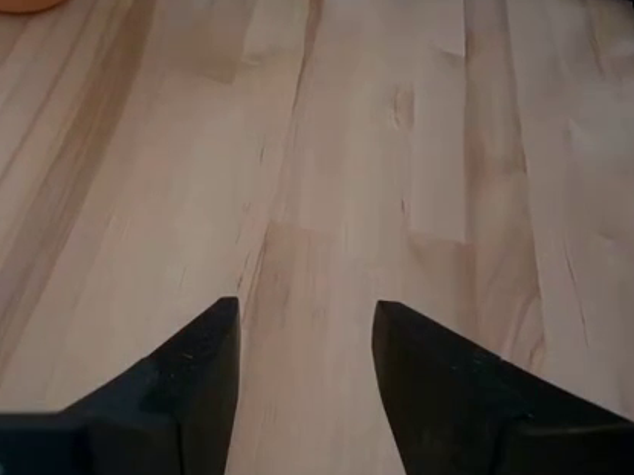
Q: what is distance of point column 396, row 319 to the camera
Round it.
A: 4 inches
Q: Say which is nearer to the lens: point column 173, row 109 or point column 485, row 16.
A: point column 173, row 109
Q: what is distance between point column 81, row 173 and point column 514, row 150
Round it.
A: 13 inches
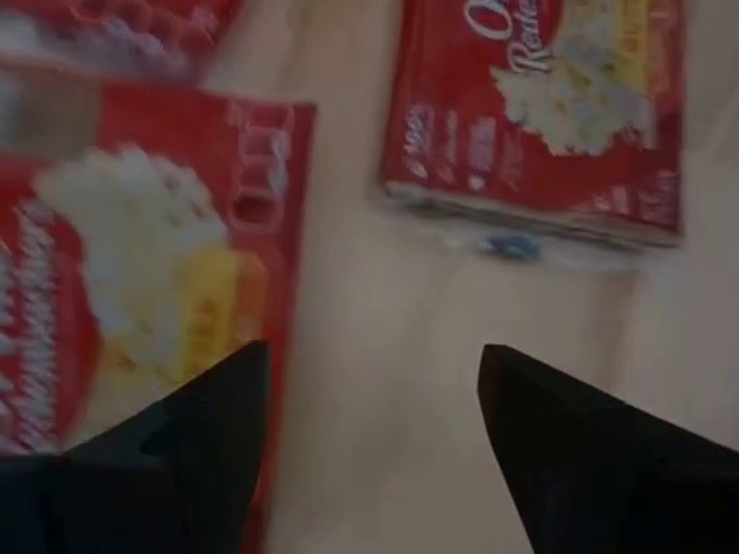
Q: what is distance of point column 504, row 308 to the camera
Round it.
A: 7 inches
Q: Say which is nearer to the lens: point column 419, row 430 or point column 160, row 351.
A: point column 160, row 351
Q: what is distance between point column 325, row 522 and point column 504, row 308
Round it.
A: 3 inches
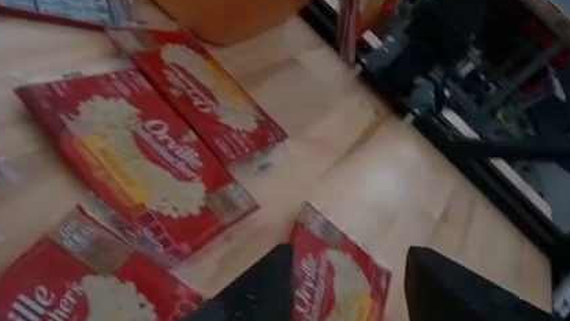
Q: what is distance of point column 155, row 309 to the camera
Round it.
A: 10 inches
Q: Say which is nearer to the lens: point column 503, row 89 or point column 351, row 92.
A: point column 351, row 92
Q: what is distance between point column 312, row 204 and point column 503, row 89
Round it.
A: 134 inches
